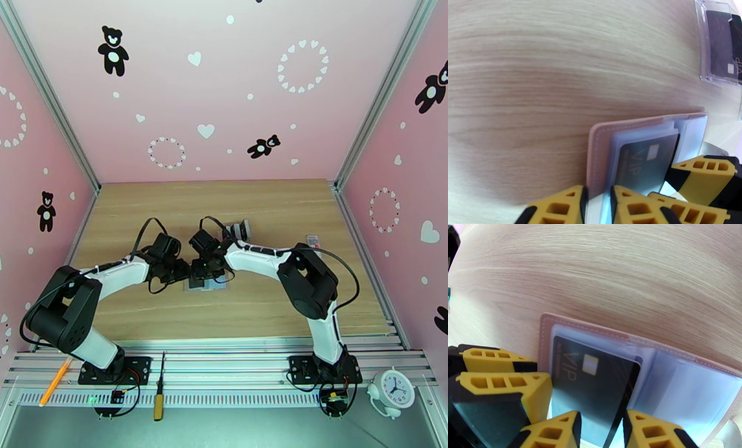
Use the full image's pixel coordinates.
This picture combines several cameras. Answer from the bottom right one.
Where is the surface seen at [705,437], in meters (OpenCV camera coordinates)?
(0.093, 0.086, 0.087)

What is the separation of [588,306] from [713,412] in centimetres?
12.1

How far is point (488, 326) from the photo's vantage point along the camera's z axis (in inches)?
5.68

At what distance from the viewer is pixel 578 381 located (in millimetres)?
96

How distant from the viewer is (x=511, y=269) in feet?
0.385

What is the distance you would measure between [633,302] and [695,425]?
0.100 m

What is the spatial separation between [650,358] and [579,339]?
0.141ft

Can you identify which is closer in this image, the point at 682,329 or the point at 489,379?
the point at 489,379

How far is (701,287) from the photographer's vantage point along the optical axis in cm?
7.4

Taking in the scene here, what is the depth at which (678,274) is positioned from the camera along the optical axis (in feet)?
0.254

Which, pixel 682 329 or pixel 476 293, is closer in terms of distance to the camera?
pixel 682 329

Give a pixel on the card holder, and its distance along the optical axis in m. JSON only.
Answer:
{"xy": [602, 330], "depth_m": 0.093}

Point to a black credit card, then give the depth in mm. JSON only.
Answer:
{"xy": [591, 382], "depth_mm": 93}

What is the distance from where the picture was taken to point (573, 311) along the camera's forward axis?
0.342 ft

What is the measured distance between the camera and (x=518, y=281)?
11.6cm

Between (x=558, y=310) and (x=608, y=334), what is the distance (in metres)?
0.042

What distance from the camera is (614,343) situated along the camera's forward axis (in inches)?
3.44

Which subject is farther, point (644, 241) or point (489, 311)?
point (489, 311)

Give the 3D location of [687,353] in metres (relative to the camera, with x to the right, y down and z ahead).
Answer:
(0.054, 0.008, 0.084)
